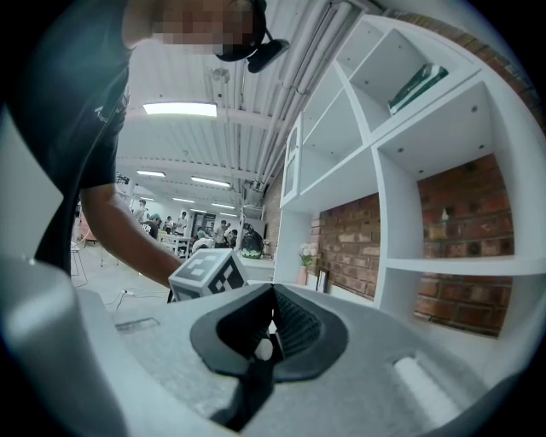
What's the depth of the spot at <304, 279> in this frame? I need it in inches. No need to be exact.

32 in

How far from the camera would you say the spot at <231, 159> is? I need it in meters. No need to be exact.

3.16 m

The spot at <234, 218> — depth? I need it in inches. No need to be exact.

189 in

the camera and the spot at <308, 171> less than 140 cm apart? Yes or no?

yes

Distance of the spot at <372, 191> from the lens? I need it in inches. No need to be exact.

18 in

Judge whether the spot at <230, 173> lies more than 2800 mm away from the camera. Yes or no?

yes

